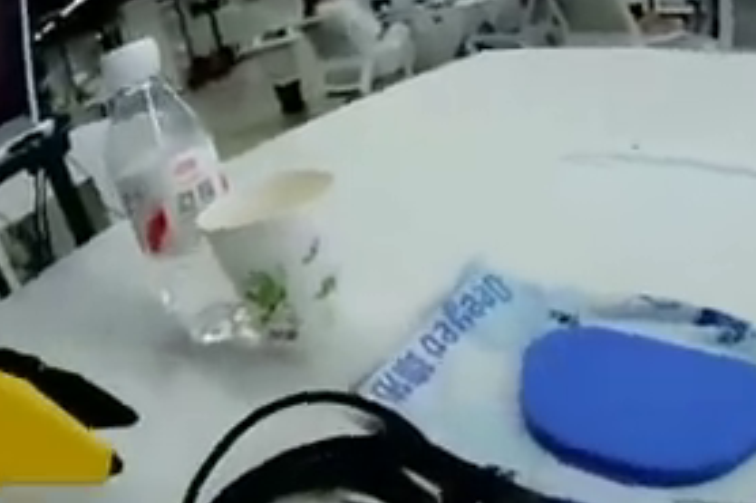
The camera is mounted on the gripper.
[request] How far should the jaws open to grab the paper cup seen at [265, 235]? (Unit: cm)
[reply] 5.3 centimeters
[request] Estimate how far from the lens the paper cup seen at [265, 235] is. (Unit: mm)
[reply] 246 millimeters
